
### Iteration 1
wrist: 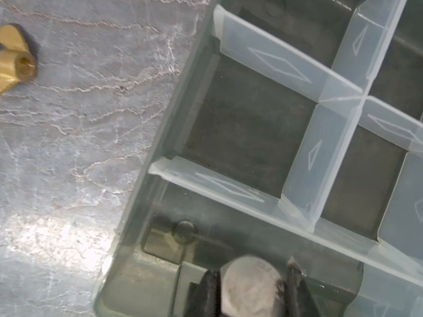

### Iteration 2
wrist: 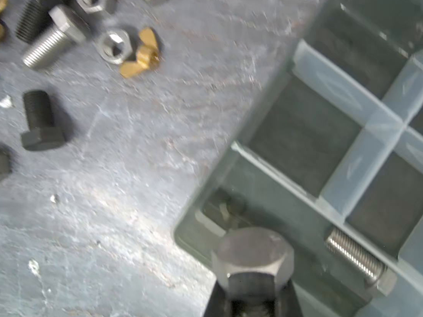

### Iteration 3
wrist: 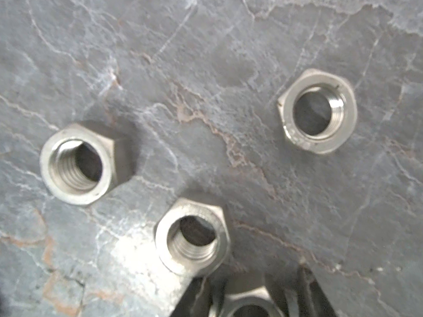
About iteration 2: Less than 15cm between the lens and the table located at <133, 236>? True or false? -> False.
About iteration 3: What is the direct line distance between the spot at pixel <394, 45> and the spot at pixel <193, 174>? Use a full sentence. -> The distance separating the spot at pixel <394, 45> and the spot at pixel <193, 174> is roughly 7.8cm.
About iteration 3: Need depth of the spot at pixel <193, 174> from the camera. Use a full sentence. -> As far as I can tell, the spot at pixel <193, 174> is 9.1cm from the camera.
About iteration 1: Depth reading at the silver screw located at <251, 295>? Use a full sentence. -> Seen from the camera, the silver screw located at <251, 295> lies at a depth of 7.9cm.
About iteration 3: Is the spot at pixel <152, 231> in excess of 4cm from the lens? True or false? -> True.
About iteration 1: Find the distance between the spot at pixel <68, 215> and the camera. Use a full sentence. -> Relative to the camera, the spot at pixel <68, 215> sits at a depth of 16.8cm.
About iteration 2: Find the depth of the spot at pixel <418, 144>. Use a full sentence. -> Seen from the camera, the spot at pixel <418, 144> lies at a depth of 13.7cm.
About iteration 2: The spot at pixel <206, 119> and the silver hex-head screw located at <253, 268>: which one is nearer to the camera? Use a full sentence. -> Of the spot at pixel <206, 119> and the silver hex-head screw located at <253, 268>, the camera is closer to the silver hex-head screw located at <253, 268>.
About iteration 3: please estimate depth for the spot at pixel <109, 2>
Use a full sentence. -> Looking through the camera, the spot at pixel <109, 2> is about 8.6cm away.
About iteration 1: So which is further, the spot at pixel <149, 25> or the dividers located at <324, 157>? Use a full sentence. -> Of the spot at pixel <149, 25> and the dividers located at <324, 157>, the more distant from the viewpoint is the spot at pixel <149, 25>.
